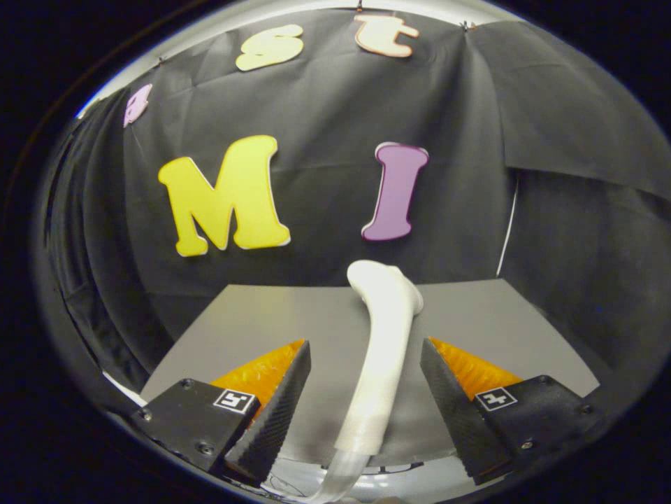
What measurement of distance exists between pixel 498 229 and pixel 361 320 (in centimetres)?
50.3

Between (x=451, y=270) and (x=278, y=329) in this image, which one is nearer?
(x=278, y=329)

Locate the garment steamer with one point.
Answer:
(379, 350)

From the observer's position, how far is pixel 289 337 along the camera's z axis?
9.09 inches

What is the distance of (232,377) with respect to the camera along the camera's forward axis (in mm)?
88

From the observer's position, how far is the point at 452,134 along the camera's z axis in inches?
16.88

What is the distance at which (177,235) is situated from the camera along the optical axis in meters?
0.479

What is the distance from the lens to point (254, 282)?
56.0 centimetres

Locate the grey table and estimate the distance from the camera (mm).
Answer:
(249,315), 278 mm

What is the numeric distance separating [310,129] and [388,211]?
29.4 centimetres

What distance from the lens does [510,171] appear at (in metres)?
0.420

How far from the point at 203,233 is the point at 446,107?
2.306 ft

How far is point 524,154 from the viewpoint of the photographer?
33.3cm

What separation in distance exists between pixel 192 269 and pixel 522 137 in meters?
0.923

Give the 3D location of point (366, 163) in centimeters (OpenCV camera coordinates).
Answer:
(6.5, -23.2, 47.4)

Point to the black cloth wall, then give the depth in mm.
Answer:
(333, 105), 414 mm

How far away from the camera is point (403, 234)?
1.799ft

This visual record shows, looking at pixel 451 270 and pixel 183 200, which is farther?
pixel 451 270

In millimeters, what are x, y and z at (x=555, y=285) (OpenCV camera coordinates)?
(523, 92, 337)
